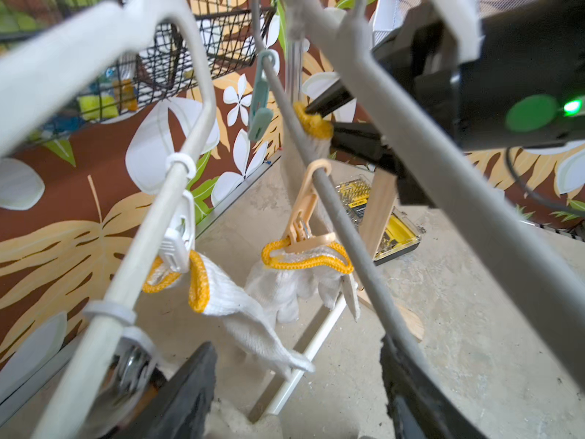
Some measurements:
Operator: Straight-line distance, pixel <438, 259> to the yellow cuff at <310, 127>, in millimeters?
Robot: 398
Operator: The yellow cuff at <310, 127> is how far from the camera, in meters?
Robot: 0.160
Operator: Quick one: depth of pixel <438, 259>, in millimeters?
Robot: 439
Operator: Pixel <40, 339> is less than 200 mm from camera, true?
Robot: no
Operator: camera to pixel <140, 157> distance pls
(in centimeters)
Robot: 35.7
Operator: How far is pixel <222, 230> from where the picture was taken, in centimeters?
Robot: 47.3
